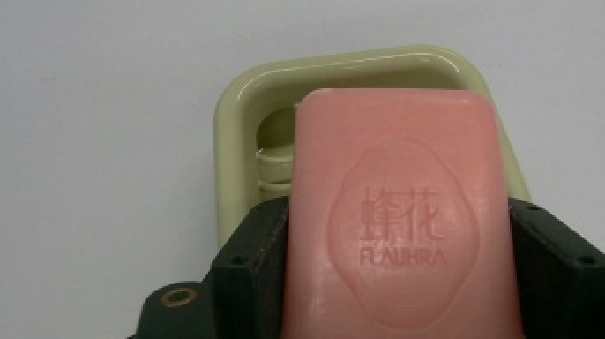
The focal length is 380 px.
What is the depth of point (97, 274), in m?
0.127
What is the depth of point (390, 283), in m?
0.077
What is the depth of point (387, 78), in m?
0.126
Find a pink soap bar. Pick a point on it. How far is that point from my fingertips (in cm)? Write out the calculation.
Where the fingertips would meet: pixel (385, 228), depth ≈ 11.4 cm
Pink soap bar: pixel (403, 338), depth ≈ 7.4 cm
Ahead = object depth - fingertip depth = 7.4 - 11.4 = -4.0 cm
Right of the fingertips ≈ 0.0 cm
Down from the fingertips ≈ 1.9 cm
Straight-line distance = √(ahead² + right² + down²) = √((-4.0)² + 0.0² + 1.9²) = 4.4 cm
